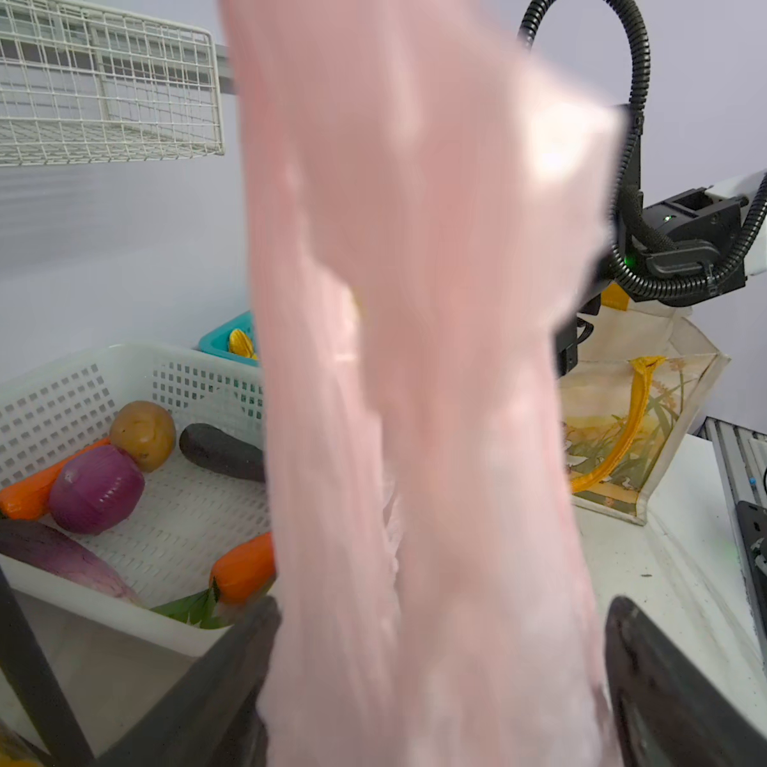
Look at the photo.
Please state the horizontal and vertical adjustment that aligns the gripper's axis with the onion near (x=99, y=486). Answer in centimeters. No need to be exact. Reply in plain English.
You'd move 30 centimetres left and 16 centimetres down.
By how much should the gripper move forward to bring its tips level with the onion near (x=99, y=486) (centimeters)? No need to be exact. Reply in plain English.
Estimated 24 centimetres.
